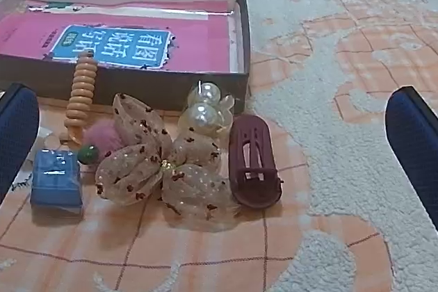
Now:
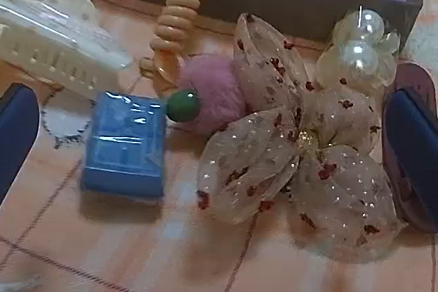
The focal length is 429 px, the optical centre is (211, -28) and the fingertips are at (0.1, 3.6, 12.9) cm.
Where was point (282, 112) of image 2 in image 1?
[145, 146]
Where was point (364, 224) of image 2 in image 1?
[206, 204]
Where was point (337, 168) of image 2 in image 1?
[185, 175]
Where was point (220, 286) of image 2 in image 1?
[123, 250]
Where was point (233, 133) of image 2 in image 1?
[114, 157]
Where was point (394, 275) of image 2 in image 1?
[236, 236]
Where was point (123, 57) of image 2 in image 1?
[47, 130]
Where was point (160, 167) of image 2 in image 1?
[78, 188]
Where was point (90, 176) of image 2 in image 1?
[36, 196]
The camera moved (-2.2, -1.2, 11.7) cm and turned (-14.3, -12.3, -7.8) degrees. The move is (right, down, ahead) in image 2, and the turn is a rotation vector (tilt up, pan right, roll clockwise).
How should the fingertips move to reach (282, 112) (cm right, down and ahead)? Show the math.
In image 1: (145, 146)
Lens distortion: too large to triangulate
Depth: about 15.3 cm
Right of the camera: about 2.7 cm
Down from the camera: about 5.3 cm
Offset = (right, down, depth) - fingertips = (2.7, 5.3, 15.3) - (0.1, 3.6, 12.9) = (2.6, 1.7, 2.4) cm
If I closed now, would that point be between the fingertips? no
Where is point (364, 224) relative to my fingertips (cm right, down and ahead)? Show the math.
In image 1: (206, 204)
Lens distortion: noticeable, but triangulation still works here
Corrected for the turn = (206, 204) rotated by (14.3, 12.3, 7.8) degrees = (273, 85)
Disparity in y = 85 - 224 = -139 px
Pixels from centre = 85 - (-28) = 113 px
Depth = (focal length * move down - pixels from centre * move ahead) / disparity = (429 * (-1.2) - 113 * 11.7) / (-139) = (-514.8 - 1322.1) / (-139) = -1836.9 / (-139) = 13.2 cm
Right of the camera: about 5.7 cm
Down from the camera: about 9.4 cm
Offset = (right, down, depth) - fingertips = (5.7, 9.4, 13.2) - (0.1, 3.6, 12.9) = (5.6, 5.8, 0.3) cm
If I closed now, would that point be between the fingertips? no
